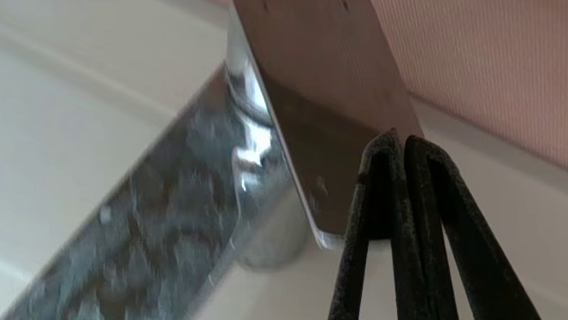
please estimate depth for the surface at x=505, y=137
approx. 233 mm

How far away from the viewer does the surface at x=119, y=121 sit?
approx. 326 mm

Depth of the faucet @ x=321, y=91 from the viewer?
approx. 140 mm

